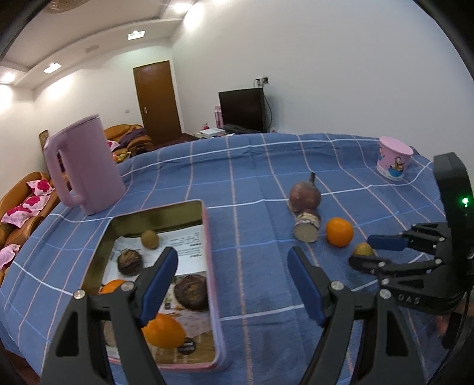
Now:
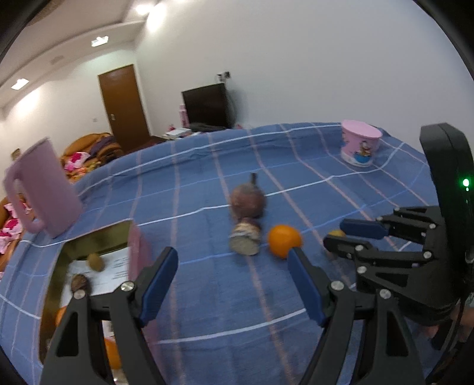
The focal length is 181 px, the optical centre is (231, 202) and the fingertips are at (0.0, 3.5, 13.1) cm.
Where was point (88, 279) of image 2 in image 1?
[140, 256]
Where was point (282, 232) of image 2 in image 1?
[339, 223]
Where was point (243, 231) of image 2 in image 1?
[308, 219]
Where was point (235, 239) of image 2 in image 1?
[300, 226]
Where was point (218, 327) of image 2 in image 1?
[289, 301]
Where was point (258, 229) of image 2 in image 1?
[318, 220]
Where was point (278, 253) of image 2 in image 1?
[334, 242]
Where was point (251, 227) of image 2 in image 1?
[313, 217]
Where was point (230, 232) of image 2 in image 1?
[295, 221]
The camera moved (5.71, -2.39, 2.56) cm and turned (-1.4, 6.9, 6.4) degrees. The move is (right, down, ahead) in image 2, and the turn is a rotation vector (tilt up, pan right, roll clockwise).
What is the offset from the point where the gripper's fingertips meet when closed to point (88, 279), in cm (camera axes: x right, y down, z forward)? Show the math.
In image 1: (140, 256)
Lens distortion: too large to triangulate
Estimated depth ≈ 16.9 cm
Right of the camera ≈ -19.2 cm
Down from the camera ≈ 10.3 cm
From the fingertips = (right, down, depth) − fingertips = (-19.2, 10.3, 16.9) − (0.0, 3.5, 13.1) = (-19.2, 6.8, 3.8) cm
If I closed now, would that point be between the fingertips? no
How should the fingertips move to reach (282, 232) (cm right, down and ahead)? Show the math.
In image 1: (339, 223)
Lens distortion: too large to triangulate
Estimated depth ≈ 18.2 cm
Right of the camera ≈ 5.3 cm
Down from the camera ≈ 3.1 cm
From the fingertips = (right, down, depth) − fingertips = (5.3, 3.1, 18.2) − (0.0, 3.5, 13.1) = (5.3, -0.4, 5.1) cm
If I closed now, would that point be between the fingertips? no
